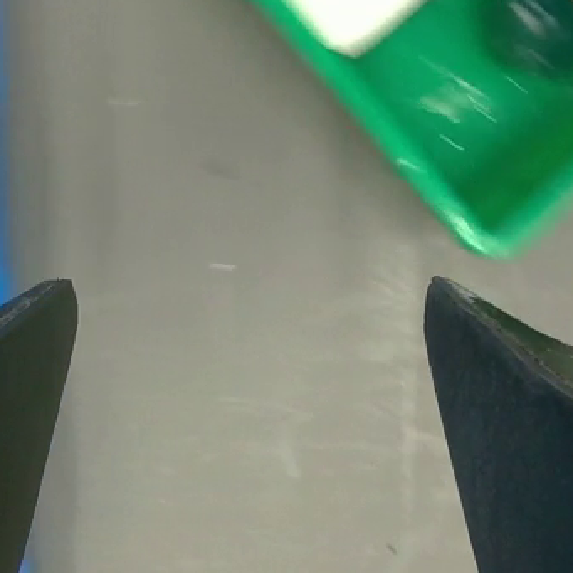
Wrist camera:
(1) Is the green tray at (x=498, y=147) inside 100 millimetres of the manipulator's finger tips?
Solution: Nope.
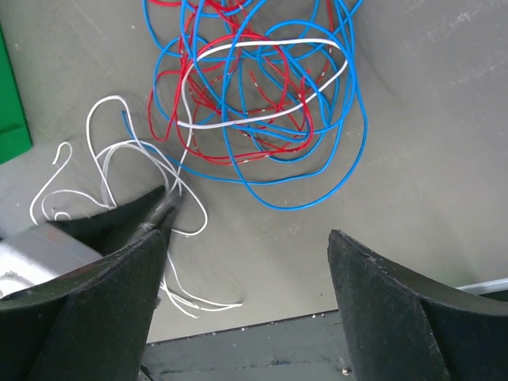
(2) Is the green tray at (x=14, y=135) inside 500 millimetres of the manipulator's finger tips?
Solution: Yep.
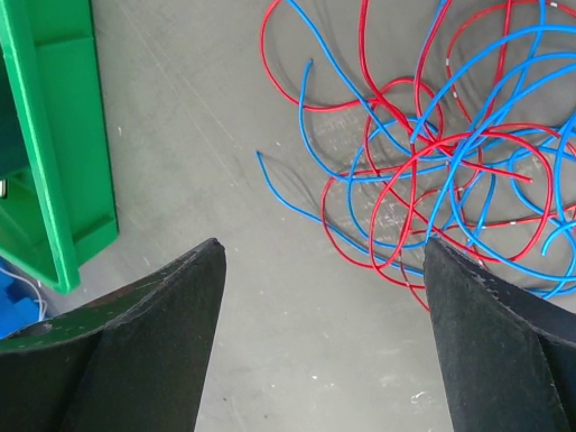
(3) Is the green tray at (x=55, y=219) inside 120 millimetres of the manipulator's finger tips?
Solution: Nope.
